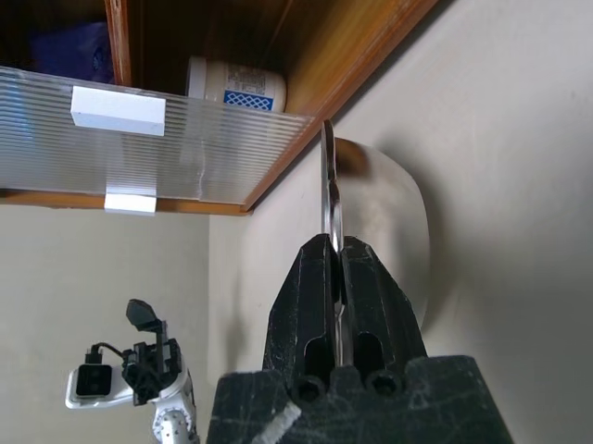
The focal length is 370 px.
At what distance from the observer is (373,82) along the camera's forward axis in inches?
9.91

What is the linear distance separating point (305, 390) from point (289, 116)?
0.792ft

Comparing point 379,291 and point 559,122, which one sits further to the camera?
point 559,122

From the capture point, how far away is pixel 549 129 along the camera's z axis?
0.14 m

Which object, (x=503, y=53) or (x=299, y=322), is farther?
(x=503, y=53)

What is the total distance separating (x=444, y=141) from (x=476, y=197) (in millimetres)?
39

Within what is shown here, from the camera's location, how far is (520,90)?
15.3 cm

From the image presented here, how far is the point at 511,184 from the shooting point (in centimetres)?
15.3

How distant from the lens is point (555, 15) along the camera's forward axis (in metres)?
0.14

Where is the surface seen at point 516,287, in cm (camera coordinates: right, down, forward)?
(9.2, 2.7, 14.7)

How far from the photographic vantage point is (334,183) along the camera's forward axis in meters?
0.12

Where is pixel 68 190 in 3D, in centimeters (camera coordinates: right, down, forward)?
(-24.8, -3.5, 39.7)

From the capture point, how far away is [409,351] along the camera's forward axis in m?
0.07

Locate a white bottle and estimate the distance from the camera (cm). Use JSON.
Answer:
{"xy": [235, 85], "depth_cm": 35.5}

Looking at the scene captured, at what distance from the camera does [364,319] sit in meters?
0.07

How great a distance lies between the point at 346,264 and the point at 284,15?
35.0cm

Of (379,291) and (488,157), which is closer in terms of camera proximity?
(379,291)

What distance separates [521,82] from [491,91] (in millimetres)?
15
